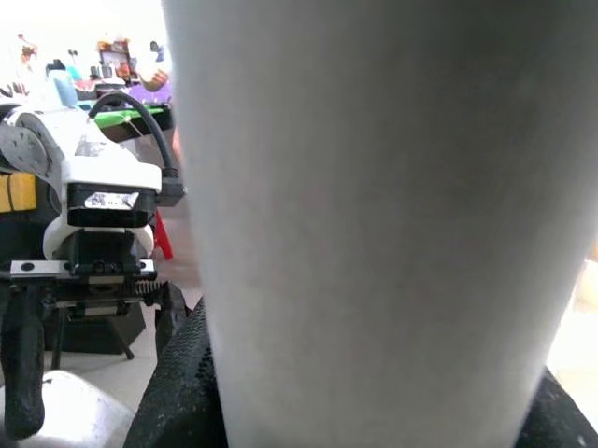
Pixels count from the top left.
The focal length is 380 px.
At which pixel can you see a leg, and how far away, in meters? Return JSON.
Answer: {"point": [374, 215], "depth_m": 0.041}
Can you tell how far the spot at (99, 203) is from the camera? I need it in meters. Return JSON.
Answer: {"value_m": 0.195}
